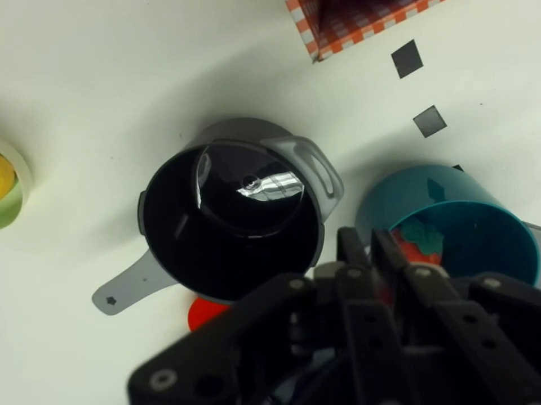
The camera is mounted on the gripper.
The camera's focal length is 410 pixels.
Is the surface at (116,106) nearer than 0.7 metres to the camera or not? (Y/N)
Y
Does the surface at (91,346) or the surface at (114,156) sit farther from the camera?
surface at (91,346)
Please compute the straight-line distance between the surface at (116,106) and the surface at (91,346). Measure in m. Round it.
0.26
